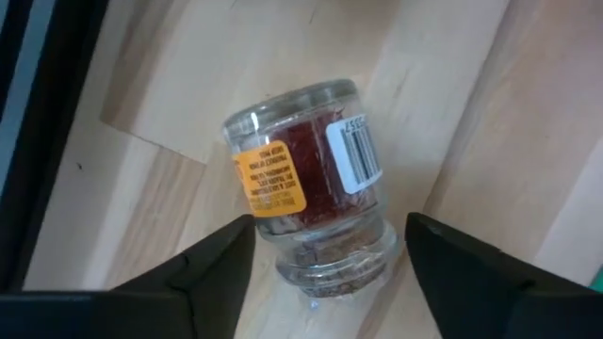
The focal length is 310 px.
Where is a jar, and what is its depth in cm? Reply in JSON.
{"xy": [300, 141], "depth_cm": 7.4}
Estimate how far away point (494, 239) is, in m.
0.117
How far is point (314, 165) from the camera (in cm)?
7.5
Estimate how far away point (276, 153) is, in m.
0.076
